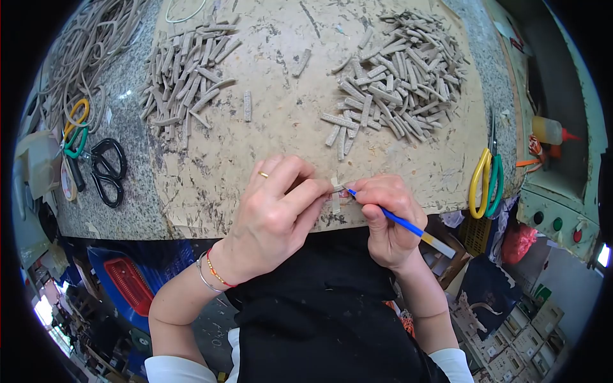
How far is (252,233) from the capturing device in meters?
0.149

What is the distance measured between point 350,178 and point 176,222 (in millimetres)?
216

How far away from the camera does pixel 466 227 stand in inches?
38.44

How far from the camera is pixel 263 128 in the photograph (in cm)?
18.6

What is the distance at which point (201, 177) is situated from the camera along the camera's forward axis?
0.632 feet

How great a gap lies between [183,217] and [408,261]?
0.278 metres

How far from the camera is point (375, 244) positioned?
17.4 centimetres

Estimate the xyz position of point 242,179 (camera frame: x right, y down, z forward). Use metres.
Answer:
(-0.072, -0.017, 0.197)

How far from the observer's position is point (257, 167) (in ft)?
0.567

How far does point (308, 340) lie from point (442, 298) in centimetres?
25.3

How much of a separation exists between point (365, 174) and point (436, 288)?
0.726 ft

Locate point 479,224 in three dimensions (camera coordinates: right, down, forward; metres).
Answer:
(1.010, 0.177, 0.850)

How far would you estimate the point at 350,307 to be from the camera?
0.221 meters

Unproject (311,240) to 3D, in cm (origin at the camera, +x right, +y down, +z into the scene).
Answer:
(0.0, 7.2, 31.1)

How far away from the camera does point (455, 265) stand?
1.896 ft

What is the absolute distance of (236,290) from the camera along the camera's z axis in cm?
28.2
